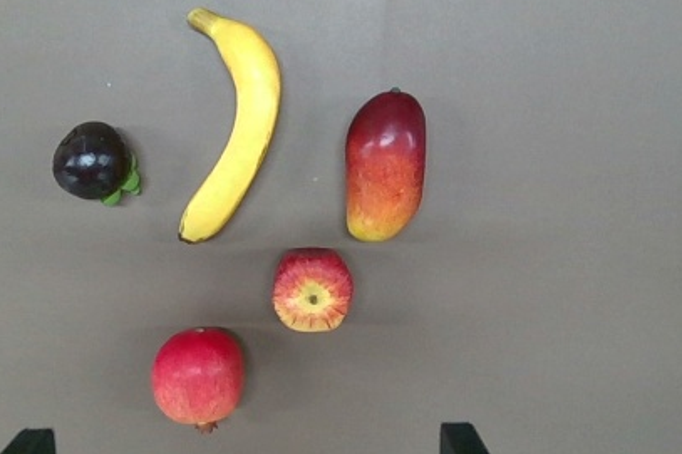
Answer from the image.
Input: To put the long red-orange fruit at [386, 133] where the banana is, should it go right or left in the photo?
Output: left
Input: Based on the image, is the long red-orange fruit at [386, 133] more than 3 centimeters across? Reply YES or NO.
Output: YES
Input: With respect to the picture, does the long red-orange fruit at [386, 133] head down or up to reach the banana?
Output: up
